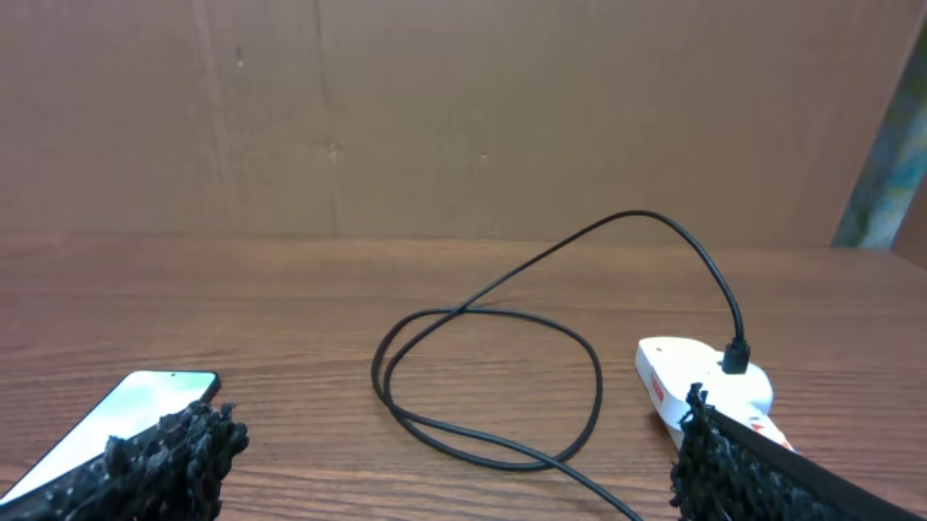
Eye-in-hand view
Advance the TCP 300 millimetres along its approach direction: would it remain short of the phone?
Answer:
no
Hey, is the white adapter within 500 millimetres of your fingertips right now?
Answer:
yes
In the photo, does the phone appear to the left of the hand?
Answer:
yes
